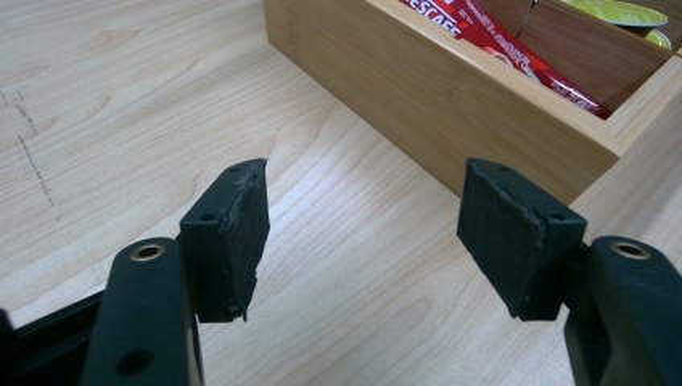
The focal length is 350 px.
Input: What's the z-distance of the box wall seen at (419,89) from the camera?
[A] 17.4 cm
[B] 8.3 cm
Output: A
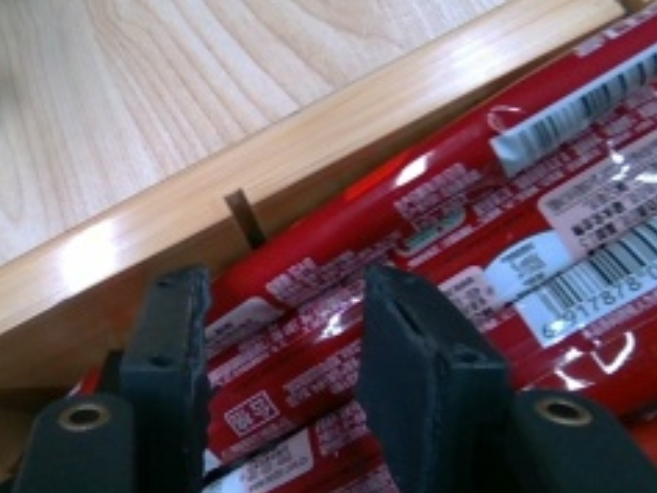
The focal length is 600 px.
Input: What's the z-distance of the red packets seen at (622,217) from the camera?
[A] 69.6 cm
[B] 9.9 cm
[C] 36.4 cm
[D] 19.0 cm
Output: B
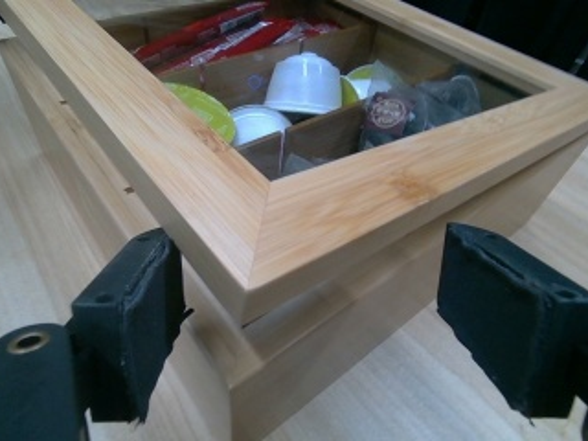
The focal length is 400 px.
Input: What's the z-distance of the surface at (208,101) from the camera?
[A] 28.4 cm
[B] 19.7 cm
Output: B
